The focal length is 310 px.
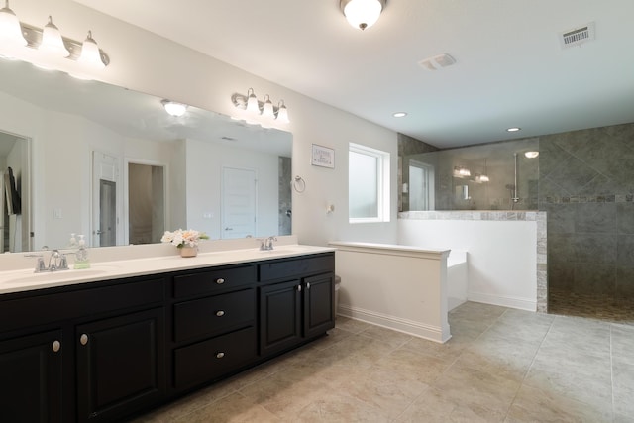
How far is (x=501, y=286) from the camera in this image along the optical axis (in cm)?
369

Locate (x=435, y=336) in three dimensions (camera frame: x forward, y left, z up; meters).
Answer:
(2.68, -1.03, -1.09)

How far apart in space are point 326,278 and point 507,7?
2.25 metres

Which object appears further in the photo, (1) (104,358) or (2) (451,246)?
(2) (451,246)

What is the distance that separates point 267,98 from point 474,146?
137 inches

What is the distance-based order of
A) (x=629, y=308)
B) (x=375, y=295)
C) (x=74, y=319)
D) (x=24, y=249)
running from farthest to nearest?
1. (x=629, y=308)
2. (x=375, y=295)
3. (x=24, y=249)
4. (x=74, y=319)

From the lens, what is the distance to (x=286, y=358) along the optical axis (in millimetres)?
2350

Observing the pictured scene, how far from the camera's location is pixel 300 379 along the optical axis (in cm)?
204

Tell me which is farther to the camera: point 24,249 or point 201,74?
point 201,74

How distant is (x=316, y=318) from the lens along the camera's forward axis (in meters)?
2.57

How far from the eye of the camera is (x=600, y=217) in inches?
171

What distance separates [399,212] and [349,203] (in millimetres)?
1153

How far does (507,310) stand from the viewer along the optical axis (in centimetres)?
350

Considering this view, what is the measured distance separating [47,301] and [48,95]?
1207mm

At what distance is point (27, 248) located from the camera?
1.70 meters

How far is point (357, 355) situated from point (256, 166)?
1806 mm

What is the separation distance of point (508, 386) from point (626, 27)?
8.04 feet

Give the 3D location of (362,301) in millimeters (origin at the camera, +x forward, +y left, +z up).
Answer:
(3189, -467, -934)

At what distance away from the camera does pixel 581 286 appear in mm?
4496

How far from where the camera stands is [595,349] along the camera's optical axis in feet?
8.20

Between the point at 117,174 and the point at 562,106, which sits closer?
the point at 117,174

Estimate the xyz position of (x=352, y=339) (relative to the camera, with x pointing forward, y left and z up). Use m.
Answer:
(2.70, -0.31, -1.12)

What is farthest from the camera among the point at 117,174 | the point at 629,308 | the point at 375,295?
the point at 629,308
